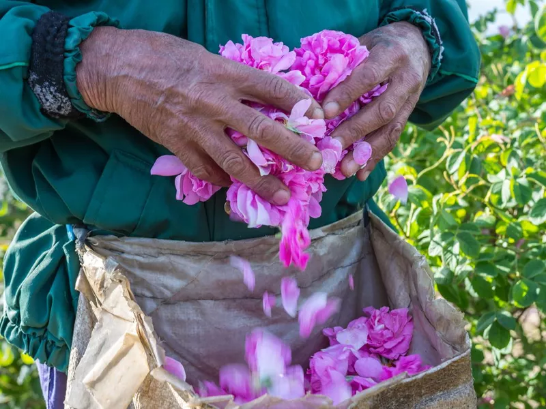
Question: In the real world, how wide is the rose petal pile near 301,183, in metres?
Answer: 0.149 metres

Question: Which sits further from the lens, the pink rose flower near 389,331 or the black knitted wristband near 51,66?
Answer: the pink rose flower

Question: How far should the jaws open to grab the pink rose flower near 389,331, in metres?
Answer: 0.044 metres

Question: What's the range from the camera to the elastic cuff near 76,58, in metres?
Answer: 0.674 metres

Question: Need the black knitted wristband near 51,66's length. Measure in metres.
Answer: 0.072 metres

